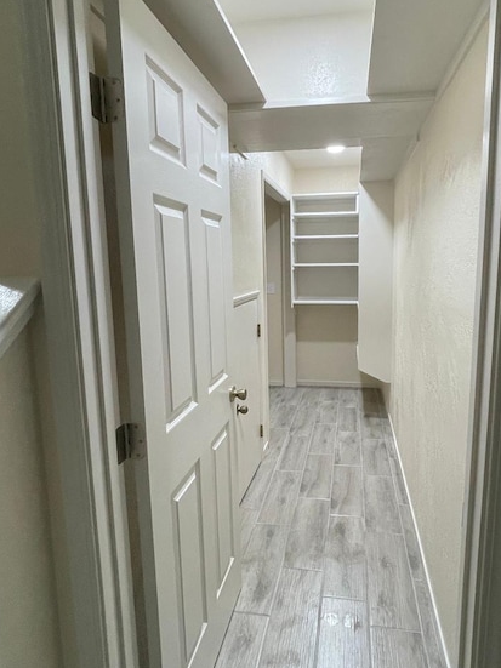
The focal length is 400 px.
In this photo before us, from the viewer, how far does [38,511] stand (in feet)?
3.09

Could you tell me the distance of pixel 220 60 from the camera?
135 centimetres

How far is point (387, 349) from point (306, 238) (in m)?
1.60

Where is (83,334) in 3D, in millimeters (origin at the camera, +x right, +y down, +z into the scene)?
(-344, -2, 876)

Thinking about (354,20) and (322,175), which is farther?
(322,175)

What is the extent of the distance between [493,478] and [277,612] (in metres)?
1.43

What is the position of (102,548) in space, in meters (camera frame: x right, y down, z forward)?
(-0.32, 0.48, 0.94)

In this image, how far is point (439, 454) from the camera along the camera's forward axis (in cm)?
156

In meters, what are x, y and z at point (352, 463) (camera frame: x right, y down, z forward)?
(0.79, 0.97, 2.94)

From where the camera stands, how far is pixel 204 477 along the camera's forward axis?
1412mm

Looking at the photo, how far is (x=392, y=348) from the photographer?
3.44 metres

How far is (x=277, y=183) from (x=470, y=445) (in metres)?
3.17

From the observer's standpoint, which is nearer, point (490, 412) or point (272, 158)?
point (490, 412)

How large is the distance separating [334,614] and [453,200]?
5.72 ft

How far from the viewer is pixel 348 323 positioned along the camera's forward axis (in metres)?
4.62

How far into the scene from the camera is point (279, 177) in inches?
144

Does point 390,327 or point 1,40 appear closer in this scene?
point 1,40

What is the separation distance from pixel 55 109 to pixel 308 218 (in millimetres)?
3883

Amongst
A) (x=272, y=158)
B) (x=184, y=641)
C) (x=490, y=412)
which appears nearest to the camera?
(x=490, y=412)

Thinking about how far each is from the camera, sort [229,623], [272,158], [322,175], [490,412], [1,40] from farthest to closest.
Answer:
[322,175], [272,158], [229,623], [1,40], [490,412]

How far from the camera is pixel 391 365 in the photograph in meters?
3.51

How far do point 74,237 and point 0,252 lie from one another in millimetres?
174

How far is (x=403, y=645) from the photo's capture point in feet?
4.96
